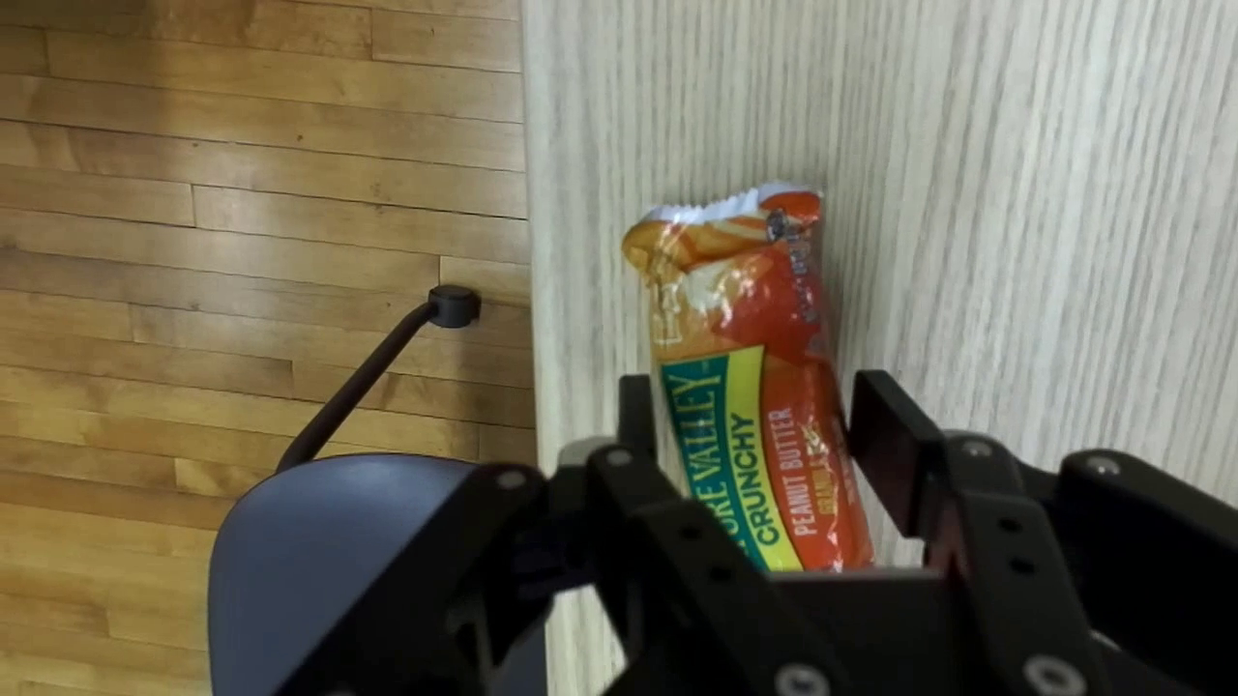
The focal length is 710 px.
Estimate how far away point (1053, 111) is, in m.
0.16
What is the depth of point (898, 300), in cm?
17.8
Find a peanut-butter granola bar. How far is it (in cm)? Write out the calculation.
Pixel: (750, 359)
Endpoints: (665, 398), (835, 373)
Apparent span = sqrt((835 - 665)^2 + (398 - 373)^2) = 172 px
Physical span ≈ 4.0 cm
Distance = focal length * physical span / apparent span = 710 * 4.0 / 172 = 16.5 cm
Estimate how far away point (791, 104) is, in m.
0.17
